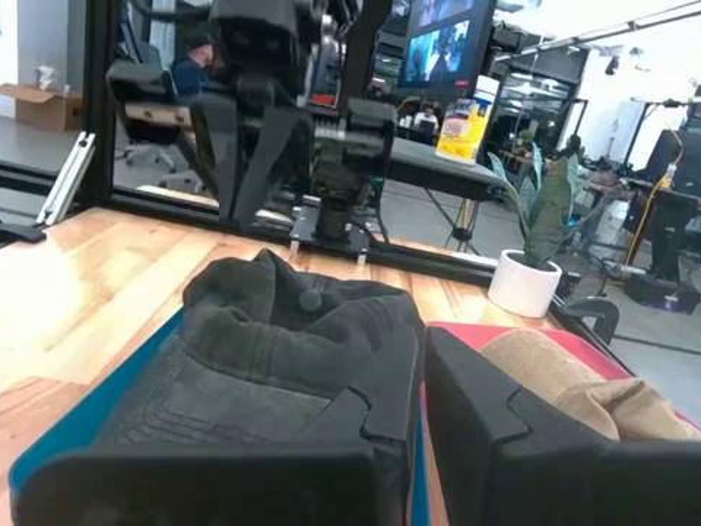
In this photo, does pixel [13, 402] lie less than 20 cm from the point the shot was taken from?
No

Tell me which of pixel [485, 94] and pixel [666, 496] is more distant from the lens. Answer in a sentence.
In terms of distance to the camera, between pixel [485, 94] and pixel [666, 496] the larger belongs to pixel [485, 94].

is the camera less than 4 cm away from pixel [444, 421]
No

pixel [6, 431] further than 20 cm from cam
Yes

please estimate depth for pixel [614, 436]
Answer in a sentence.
Pixel [614, 436] appears at a camera distance of 28.9 cm.

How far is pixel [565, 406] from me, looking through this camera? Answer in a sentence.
The range from the camera to pixel [565, 406] is 31.6 cm.

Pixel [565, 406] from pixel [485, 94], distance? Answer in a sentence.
The real-world distance between pixel [565, 406] and pixel [485, 94] is approximately 94.1 cm.

